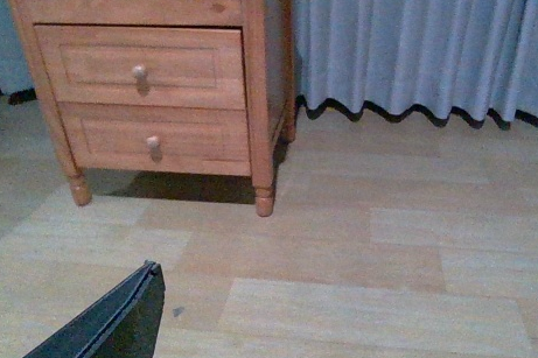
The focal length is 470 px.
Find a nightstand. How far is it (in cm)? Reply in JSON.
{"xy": [160, 54], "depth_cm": 80.2}
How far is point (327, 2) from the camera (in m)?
1.192
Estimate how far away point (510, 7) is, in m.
1.134
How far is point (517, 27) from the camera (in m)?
1.170
